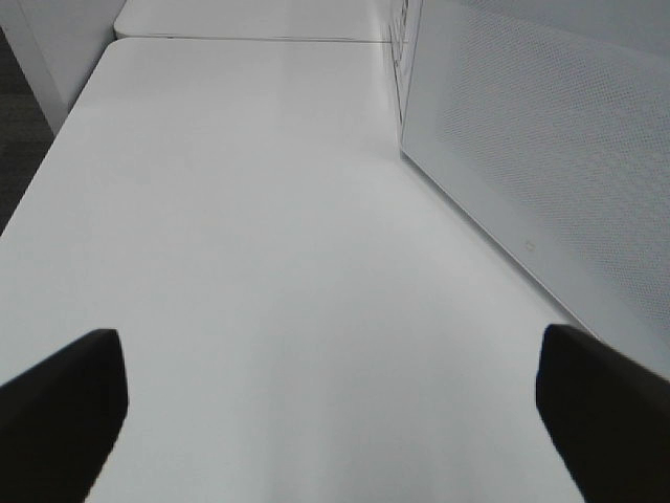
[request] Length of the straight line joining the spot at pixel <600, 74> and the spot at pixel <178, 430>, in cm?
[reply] roughly 33.6 cm
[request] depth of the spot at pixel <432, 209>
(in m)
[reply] roughly 0.468 m
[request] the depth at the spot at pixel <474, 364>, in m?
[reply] roughly 0.364 m
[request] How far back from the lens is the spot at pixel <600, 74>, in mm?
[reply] roughly 304 mm
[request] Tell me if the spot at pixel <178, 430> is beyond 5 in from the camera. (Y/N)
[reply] Y
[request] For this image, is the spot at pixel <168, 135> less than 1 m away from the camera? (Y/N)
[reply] Y
